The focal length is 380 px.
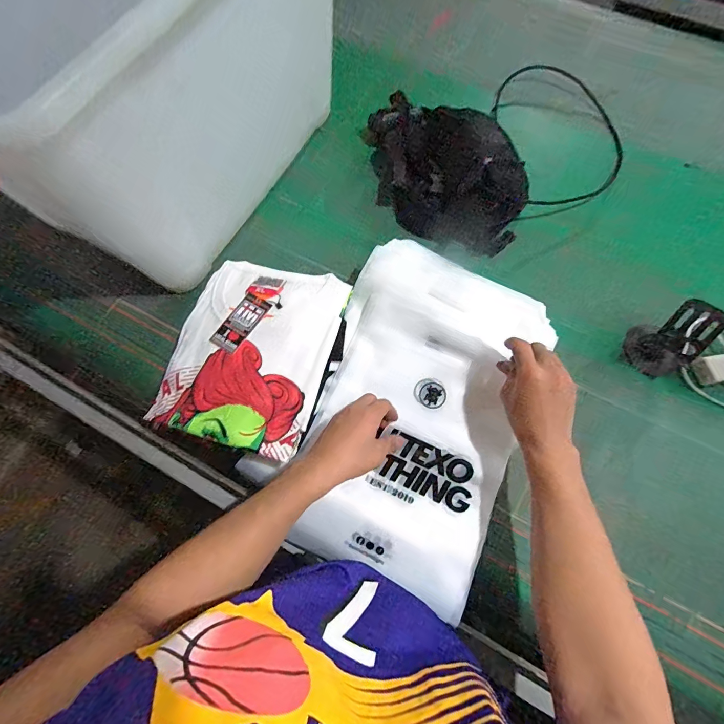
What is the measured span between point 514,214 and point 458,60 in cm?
41.7

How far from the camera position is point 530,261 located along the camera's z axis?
65.5 centimetres

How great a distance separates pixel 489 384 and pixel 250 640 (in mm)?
392

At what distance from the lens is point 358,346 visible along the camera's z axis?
55.5 centimetres

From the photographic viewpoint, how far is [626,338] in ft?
1.978

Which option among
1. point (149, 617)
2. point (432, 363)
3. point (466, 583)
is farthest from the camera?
point (432, 363)

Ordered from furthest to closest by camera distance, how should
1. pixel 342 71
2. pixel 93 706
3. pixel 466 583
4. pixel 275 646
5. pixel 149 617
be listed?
pixel 342 71 → pixel 466 583 → pixel 149 617 → pixel 275 646 → pixel 93 706

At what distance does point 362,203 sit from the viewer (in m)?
0.710

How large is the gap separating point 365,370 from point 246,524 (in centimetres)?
25.5

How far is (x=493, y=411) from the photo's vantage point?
1.695ft

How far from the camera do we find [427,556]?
47.3 centimetres

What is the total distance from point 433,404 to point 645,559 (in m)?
0.333

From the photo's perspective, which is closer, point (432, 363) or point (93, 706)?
point (93, 706)

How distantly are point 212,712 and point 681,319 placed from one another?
25.81 inches

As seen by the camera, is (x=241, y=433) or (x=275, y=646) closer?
(x=275, y=646)

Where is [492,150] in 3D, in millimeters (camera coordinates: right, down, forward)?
(221, -358, 650)

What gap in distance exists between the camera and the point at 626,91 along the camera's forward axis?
0.798m

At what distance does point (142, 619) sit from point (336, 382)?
32.9 cm

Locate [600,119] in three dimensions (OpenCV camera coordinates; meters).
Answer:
(0.460, -0.468, 0.741)

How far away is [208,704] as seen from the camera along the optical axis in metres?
0.209

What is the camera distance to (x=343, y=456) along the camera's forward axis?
1.403ft

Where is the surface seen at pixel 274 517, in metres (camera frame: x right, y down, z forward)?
(-0.090, 0.160, 0.394)

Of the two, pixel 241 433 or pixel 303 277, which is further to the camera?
pixel 303 277
